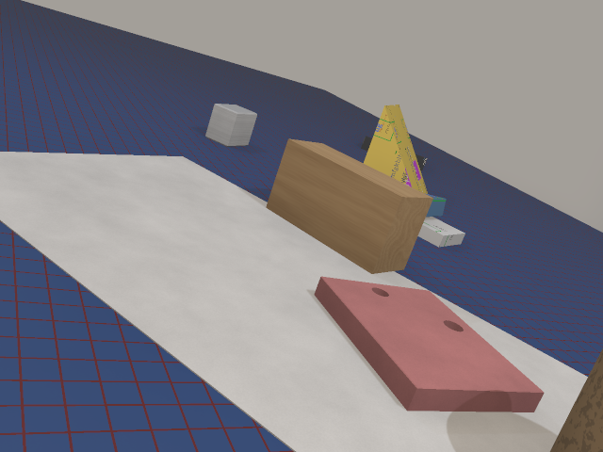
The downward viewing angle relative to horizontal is 17 deg.
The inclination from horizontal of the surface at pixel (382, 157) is 90 deg.
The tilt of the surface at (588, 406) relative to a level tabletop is 89 deg.
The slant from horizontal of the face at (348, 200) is 90 deg.
